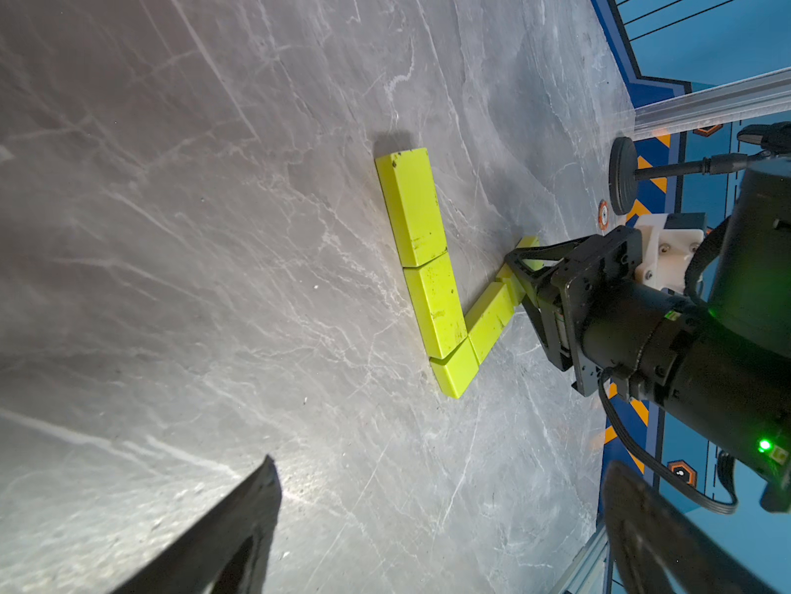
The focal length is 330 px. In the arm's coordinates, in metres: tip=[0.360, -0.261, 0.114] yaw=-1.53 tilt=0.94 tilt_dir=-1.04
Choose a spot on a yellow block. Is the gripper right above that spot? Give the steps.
Yellow block: pixel (404, 170)
Going straight down, the gripper lands at: (287, 396)
Offset right in the picture ≈ 0.061 m
Offset up in the picture ≈ 0.107 m
Picture right, in the arm's axes = (cos(yaw), sin(yaw)) = (cos(-1.53), sin(-1.53)) = (0.041, -0.999)
Picture up, in the arm's axes = (-sin(yaw), cos(yaw)) = (0.999, 0.041)
Move = offset right × picture right + offset up × picture up = 0.061 × (0.041, -0.999) + 0.107 × (0.999, 0.041) = (0.109, -0.057) m
Target = tip + move = (0.360, -0.261) + (0.109, -0.057) = (0.469, -0.318) m
Length of the move = √(0.109² + (-0.057)²) = 0.123 m
Lined up (within 0.02 m)? 0.123 ≥ 0.02, so no
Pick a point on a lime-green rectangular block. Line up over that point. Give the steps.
Lime-green rectangular block: pixel (457, 370)
Going straight down, the gripper lands at: (287, 396)
Offset right in the picture ≈ 0.109 m
Offset up in the picture ≈ -0.010 m, after correcting for the viewing angle (in raw pixels, the point is above the landing spot)
Picture right, in the arm's axes = (cos(yaw), sin(yaw)) = (cos(-1.53), sin(-1.53)) = (0.041, -0.999)
Picture up, in the arm's axes = (-sin(yaw), cos(yaw)) = (0.999, 0.041)
Move = offset right × picture right + offset up × picture up = 0.109 × (0.041, -0.999) + (-0.010) × (0.999, 0.041) = (-0.006, -0.109) m
Target = tip + move = (0.360, -0.261) + (-0.006, -0.109) = (0.354, -0.370) m
Length of the move = √((-0.006)² + (-0.109)²) = 0.109 m
Already lined up (within 0.02 m)? 0.109 ≥ 0.02, so no
